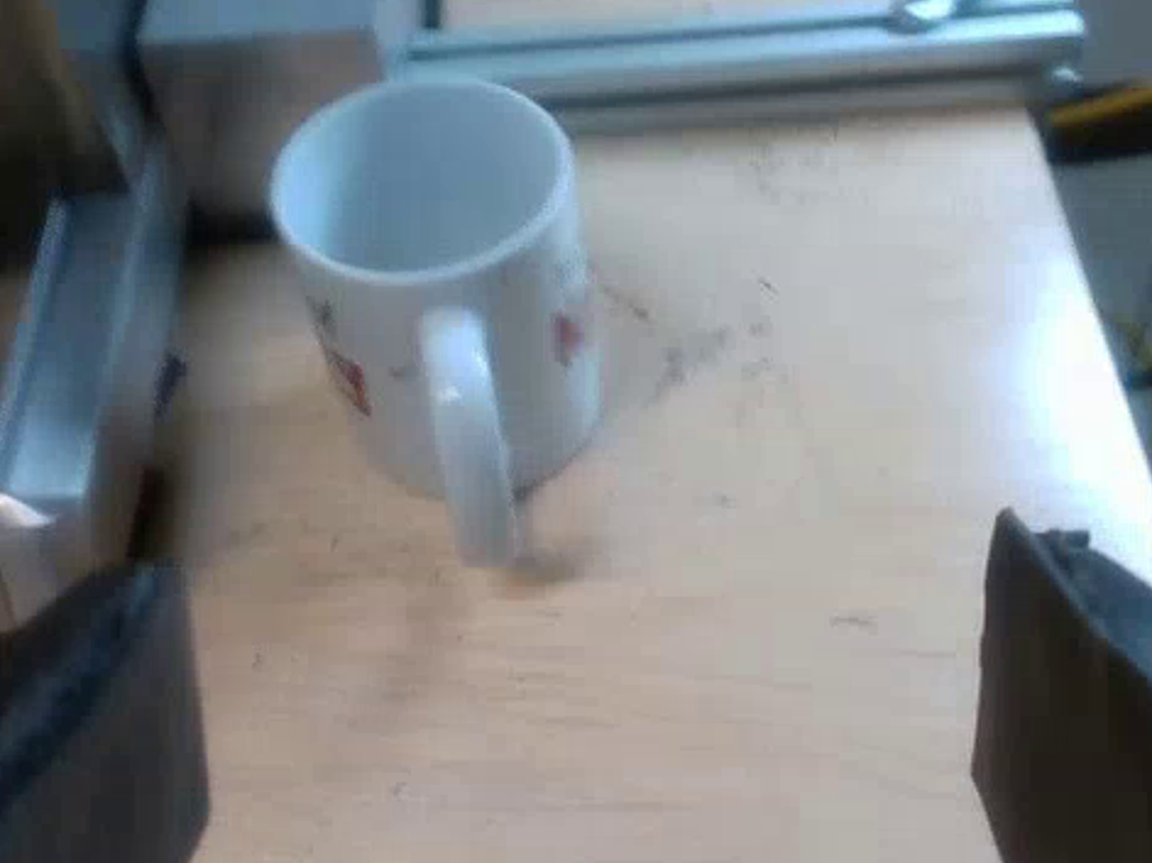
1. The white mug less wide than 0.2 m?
Yes
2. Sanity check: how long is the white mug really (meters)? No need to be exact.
Around 0.12 m
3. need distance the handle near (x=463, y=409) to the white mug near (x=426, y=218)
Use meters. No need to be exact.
Around 0.10 m
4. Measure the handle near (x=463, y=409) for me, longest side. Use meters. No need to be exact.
Around 0.07 m
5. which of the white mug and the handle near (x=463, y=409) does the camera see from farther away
The white mug
